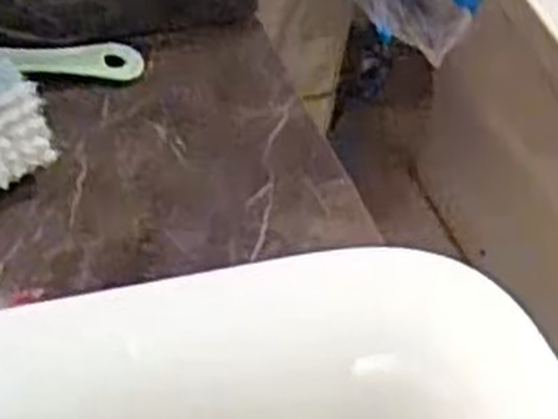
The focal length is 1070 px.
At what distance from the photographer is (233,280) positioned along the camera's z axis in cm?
39.1

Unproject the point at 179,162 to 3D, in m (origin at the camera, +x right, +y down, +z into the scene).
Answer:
(-0.053, -0.025, 0.567)

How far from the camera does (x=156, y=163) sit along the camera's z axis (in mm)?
561

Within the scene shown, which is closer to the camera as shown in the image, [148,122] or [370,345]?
[370,345]

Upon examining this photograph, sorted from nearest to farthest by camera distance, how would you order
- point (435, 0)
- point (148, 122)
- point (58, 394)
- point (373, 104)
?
1. point (58, 394)
2. point (148, 122)
3. point (435, 0)
4. point (373, 104)

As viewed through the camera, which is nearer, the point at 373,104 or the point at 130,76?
the point at 130,76

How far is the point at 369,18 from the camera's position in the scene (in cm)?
68.5

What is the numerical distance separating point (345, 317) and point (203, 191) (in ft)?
0.579

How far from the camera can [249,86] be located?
604mm

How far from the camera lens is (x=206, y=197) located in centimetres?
54.5

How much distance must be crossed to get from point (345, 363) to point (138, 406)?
7.6 cm

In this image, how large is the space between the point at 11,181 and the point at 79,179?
4.0cm

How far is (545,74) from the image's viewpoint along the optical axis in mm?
1266

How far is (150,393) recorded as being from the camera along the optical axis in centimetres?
36.5

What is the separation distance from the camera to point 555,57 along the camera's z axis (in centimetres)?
125.0

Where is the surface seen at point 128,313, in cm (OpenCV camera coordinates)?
(-5.4, 3.7, 37.6)

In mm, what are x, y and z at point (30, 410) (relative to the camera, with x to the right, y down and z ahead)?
(-83, 68, 352)

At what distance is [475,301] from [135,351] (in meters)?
0.126

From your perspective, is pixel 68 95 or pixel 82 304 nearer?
pixel 82 304

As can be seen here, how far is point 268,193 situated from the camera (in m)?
0.546

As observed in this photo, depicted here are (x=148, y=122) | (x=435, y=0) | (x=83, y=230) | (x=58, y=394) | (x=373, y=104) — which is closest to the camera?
(x=58, y=394)

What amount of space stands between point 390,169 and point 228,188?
835 millimetres

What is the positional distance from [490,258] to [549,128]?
21.3cm
